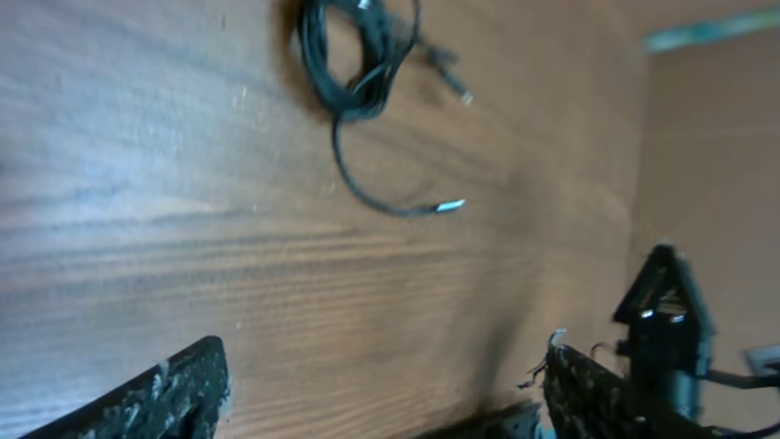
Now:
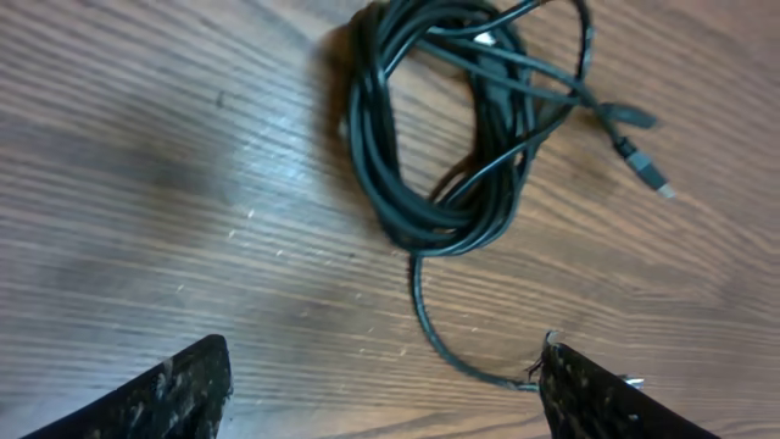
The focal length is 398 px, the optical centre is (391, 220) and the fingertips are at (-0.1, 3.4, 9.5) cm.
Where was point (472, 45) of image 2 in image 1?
[360, 4]
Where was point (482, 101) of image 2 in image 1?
[365, 39]
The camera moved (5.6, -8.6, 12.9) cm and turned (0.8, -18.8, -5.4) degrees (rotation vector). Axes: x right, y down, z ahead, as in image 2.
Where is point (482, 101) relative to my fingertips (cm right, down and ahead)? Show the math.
In image 1: (365, 39)
Lens distortion: small
Corrected for the turn = (365, 39) rotated by (-0.8, 18.8, 5.4) degrees = (516, 43)
Disparity in y = 43 - 101 = -58 px
Pixels from centre = 43 - 220 = -177 px
Depth = (focal length * move down - pixels from centre * move ahead) / disparity = (398 * (-8.6) - (-177) * 12.9) / (-58) = (-3422.8 - (-2283.3)) / (-58) = -1139.5 / (-58) = 19.6 cm
Right of the camera = (x - centre x) * depth / focal length = (482 - 391) * 19.6 / 398 = 4.5 cm
Down from the camera = (y - centre y) * depth / focal length = (101 - 220) * 19.6 / 398 = -5.9 cm
Offset = (right, down, depth) - fingertips = (4.5, -5.9, 19.6) - (-0.1, 3.4, 9.5) = (4.6, -9.3, 10.1) cm
Between the fingers? no
